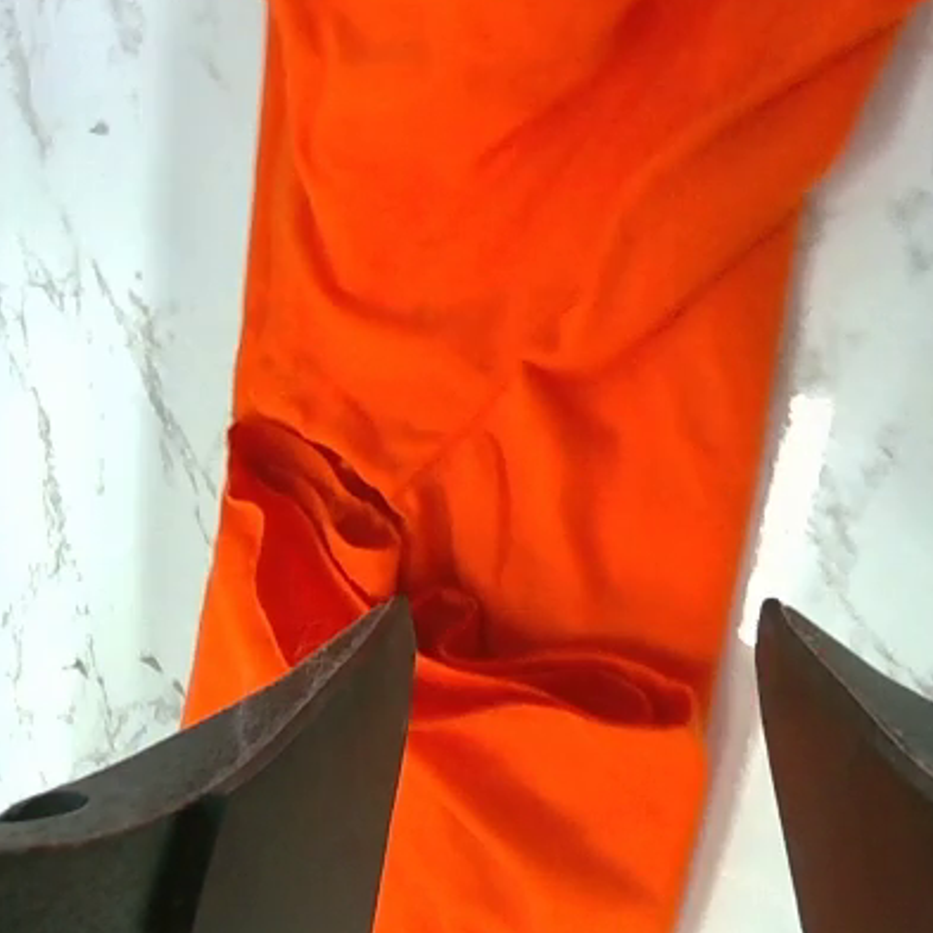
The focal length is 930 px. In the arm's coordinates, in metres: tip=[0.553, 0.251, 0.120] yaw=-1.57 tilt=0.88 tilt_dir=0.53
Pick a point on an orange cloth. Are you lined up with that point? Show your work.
Orange cloth: at (542, 146)
Going straight down, the gripper lands at: (805, 528)
Offset right in the picture ≈ -0.070 m
Offset up in the picture ≈ 0.101 m
Picture right, in the arm's axes = (cos(yaw), sin(yaw)) = (cos(-1.57), sin(-1.57)) = (0.001, -1.000)
Picture up, in the arm's axes = (-sin(yaw), cos(yaw)) = (1.000, 0.001)
Move = offset right * picture right + offset up * picture up = -0.070 * (0.001, -1.000) + 0.101 * (1.000, 0.001) = (0.101, 0.070) m
New position = tip + move = (0.553, 0.251) + (0.101, 0.070) = (0.654, 0.321) m
Length of the move = sqrt(0.101^2 + 0.070^2) = 0.123 m
Lined up (within 0.02 m)? 0.123 >= 0.02, so no
